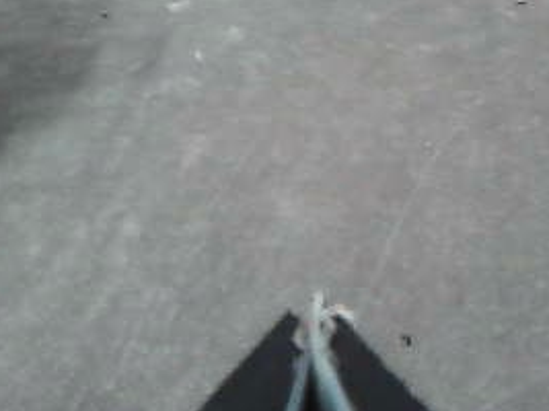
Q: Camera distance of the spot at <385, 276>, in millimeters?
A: approximately 317 millimeters
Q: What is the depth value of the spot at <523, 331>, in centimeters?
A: approximately 28.9 centimeters
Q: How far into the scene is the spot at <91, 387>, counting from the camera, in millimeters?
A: approximately 292 millimeters
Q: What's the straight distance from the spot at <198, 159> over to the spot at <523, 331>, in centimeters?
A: approximately 15.9 centimeters
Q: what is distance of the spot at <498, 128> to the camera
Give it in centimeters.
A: approximately 38.3 centimeters
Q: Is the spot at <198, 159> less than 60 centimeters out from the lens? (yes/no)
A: yes
